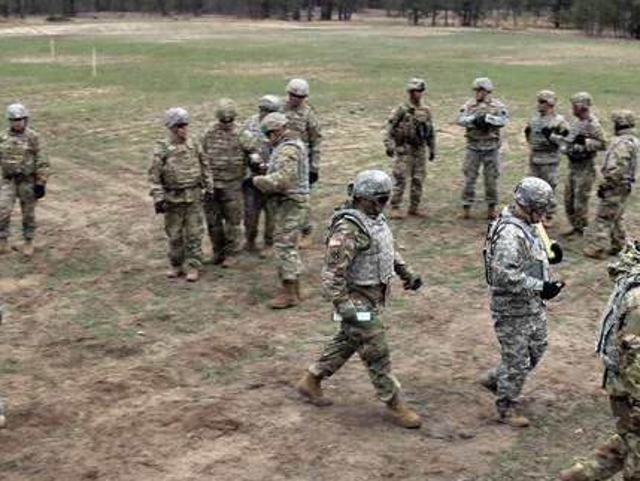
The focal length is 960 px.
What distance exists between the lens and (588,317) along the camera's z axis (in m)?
10.5

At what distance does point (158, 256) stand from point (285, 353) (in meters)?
4.04

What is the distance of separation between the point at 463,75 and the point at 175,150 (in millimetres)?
24923

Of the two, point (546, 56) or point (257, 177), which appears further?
point (546, 56)

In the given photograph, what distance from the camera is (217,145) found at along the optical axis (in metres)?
12.2

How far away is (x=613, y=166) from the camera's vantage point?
39.1 ft

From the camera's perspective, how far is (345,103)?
85.5 ft

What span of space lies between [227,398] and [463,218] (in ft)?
23.2

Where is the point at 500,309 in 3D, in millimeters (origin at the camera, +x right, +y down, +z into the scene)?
(1434, 550, 7544)

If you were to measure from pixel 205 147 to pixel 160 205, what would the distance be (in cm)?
108

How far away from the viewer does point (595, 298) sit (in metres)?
11.1

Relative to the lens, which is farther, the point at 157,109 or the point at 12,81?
the point at 12,81

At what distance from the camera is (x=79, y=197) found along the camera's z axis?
16177 mm

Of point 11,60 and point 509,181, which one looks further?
point 11,60

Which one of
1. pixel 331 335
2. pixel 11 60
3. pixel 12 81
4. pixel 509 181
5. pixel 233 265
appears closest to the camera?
pixel 331 335

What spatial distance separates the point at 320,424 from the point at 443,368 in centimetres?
174

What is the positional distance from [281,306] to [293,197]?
124cm

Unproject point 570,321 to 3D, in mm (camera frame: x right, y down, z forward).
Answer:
(2758, 893, 10386)

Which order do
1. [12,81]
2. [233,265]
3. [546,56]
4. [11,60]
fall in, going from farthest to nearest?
[546,56]
[11,60]
[12,81]
[233,265]

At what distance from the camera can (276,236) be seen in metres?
11.2

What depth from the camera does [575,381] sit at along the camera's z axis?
8.75m

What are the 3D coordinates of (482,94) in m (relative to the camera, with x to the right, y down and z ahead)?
(2.34, -2.08, 13.79)

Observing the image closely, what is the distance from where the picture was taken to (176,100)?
85.8 ft
